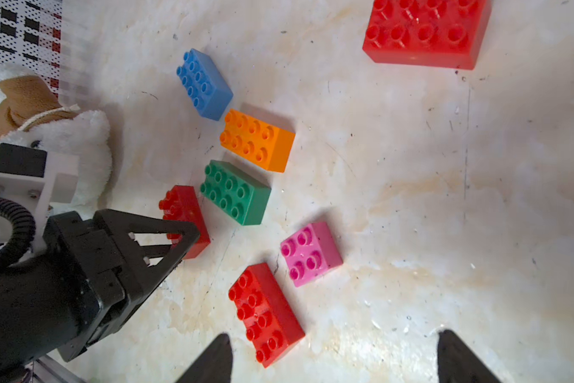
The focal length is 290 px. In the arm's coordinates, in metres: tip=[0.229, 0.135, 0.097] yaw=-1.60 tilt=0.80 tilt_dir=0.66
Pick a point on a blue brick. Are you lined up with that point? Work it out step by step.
Blue brick: at (202, 80)
Spot straight below the gripper: (414, 298)
Offset right in the picture ≈ -0.190 m
Offset up in the picture ≈ 0.169 m
Picture right, in the arm's axes = (cos(yaw), sin(yaw)) = (cos(-1.60), sin(-1.60)) = (-0.029, -1.000)
Picture up, in the arm's axes = (-sin(yaw), cos(yaw)) = (1.000, -0.029)
Move = offset right · picture right + offset up · picture up = -0.190 · (-0.029, -1.000) + 0.169 · (1.000, -0.029) = (0.175, 0.185) m
Goal = tip + move = (0.229, 0.135) + (0.175, 0.185) = (0.404, 0.320) m
Distance to move = √(0.175² + 0.185²) = 0.255 m
Lined up (within 0.02 m)? 0.255 ≥ 0.02, so no
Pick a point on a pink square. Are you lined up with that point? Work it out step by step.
Pink square: at (310, 252)
Spot straight below the gripper: (414, 298)
Offset right in the picture ≈ -0.064 m
Offset up in the picture ≈ 0.023 m
Picture right, in the arm's axes = (cos(yaw), sin(yaw)) = (cos(-1.60), sin(-1.60)) = (-0.029, -1.000)
Picture up, in the arm's axes = (-sin(yaw), cos(yaw)) = (1.000, -0.029)
Move = offset right · picture right + offset up · picture up = -0.064 · (-0.029, -1.000) + 0.023 · (1.000, -0.029) = (0.025, 0.063) m
Goal = tip + move = (0.229, 0.135) + (0.025, 0.063) = (0.254, 0.198) m
Distance to move = √(0.025² + 0.063²) = 0.068 m
Lined up (within 0.02 m)? 0.068 ≥ 0.02, so no
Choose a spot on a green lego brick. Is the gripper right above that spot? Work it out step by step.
Green lego brick: at (233, 190)
Spot straight below the gripper: (414, 298)
Offset right in the picture ≈ -0.143 m
Offset up in the picture ≈ 0.068 m
Picture right, in the arm's axes = (cos(yaw), sin(yaw)) = (cos(-1.60), sin(-1.60)) = (-0.029, -1.000)
Picture up, in the arm's axes = (-sin(yaw), cos(yaw)) = (1.000, -0.029)
Move = offset right · picture right + offset up · picture up = -0.143 · (-0.029, -1.000) + 0.068 · (1.000, -0.029) = (0.072, 0.141) m
Goal = tip + move = (0.229, 0.135) + (0.072, 0.141) = (0.301, 0.276) m
Distance to move = √(0.072² + 0.141²) = 0.158 m
Lined up (within 0.02 m)? 0.158 ≥ 0.02, so no
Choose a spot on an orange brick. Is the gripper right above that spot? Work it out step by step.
Orange brick: at (256, 140)
Spot straight below the gripper: (414, 298)
Offset right in the picture ≈ -0.117 m
Offset up in the picture ≈ 0.104 m
Picture right, in the arm's axes = (cos(yaw), sin(yaw)) = (cos(-1.60), sin(-1.60)) = (-0.029, -1.000)
Picture up, in the arm's axes = (-sin(yaw), cos(yaw)) = (1.000, -0.029)
Move = offset right · picture right + offset up · picture up = -0.117 · (-0.029, -1.000) + 0.104 · (1.000, -0.029) = (0.107, 0.114) m
Goal = tip + move = (0.229, 0.135) + (0.107, 0.114) = (0.336, 0.249) m
Distance to move = √(0.107² + 0.114²) = 0.156 m
Lined up (within 0.02 m)? 0.156 ≥ 0.02, so no
